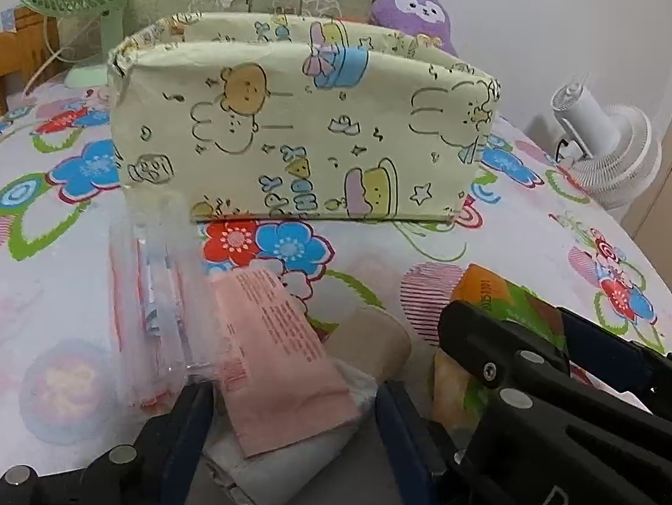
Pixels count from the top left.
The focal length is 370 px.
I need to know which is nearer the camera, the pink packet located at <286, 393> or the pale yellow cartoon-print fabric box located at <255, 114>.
The pink packet

